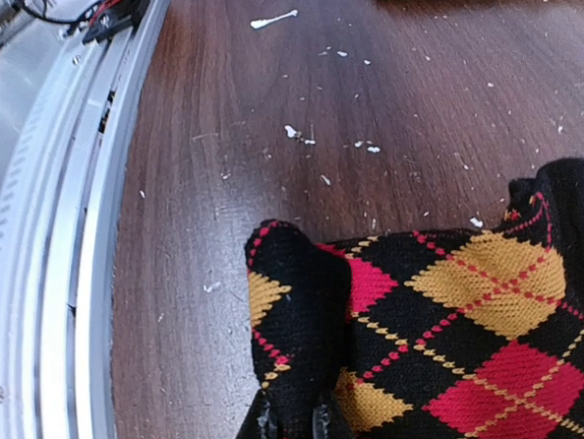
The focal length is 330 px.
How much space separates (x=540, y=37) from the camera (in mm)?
138

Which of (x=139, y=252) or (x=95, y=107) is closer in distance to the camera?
(x=139, y=252)

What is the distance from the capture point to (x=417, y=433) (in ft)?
0.252

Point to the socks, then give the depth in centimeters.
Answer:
(443,334), 8.5 centimeters

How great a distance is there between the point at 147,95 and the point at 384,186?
0.157 m

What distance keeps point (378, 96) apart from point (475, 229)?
0.074 metres

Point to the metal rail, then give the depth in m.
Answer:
[61,236], 0.158 m

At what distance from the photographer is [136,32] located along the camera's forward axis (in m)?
0.245

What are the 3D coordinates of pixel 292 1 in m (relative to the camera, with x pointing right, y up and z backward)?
(0.000, 0.151, -0.198)

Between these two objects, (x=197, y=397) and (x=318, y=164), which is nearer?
(x=197, y=397)

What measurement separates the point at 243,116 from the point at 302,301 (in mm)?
107

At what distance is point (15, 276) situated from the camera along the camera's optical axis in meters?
0.156

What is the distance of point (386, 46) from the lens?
0.157m

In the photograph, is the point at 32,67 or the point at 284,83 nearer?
the point at 284,83

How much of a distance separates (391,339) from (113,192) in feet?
0.509

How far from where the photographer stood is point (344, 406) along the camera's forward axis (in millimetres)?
85

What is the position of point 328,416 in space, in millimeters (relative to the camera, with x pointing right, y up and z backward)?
(9, -49, -72)

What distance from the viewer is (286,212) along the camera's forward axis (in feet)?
0.425

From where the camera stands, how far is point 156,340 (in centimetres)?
12.0
